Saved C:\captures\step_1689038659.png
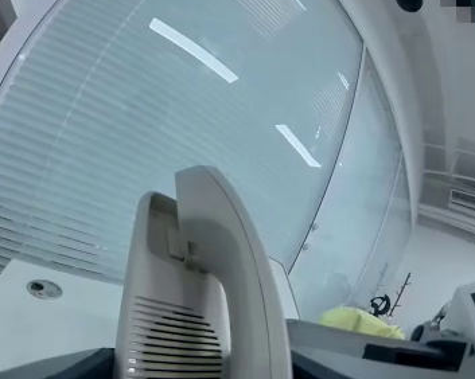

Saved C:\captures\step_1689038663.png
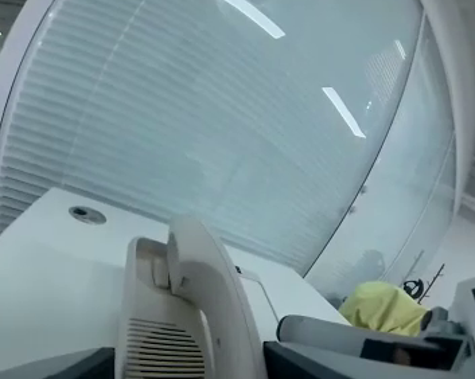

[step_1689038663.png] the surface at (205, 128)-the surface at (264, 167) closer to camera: the surface at (205, 128)
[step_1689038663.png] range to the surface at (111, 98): 35.0 centimetres
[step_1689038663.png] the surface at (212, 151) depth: 48.6 centimetres
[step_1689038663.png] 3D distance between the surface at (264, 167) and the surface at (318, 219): 32.1 centimetres
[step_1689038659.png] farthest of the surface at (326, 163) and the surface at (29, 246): the surface at (326, 163)
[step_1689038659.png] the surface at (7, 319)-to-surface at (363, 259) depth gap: 133.8 centimetres
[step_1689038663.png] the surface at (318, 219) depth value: 73.7 centimetres
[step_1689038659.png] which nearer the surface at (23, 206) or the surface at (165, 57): the surface at (23, 206)
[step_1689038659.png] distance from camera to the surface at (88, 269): 35.8 centimetres
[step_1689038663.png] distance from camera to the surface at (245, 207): 57.5 centimetres
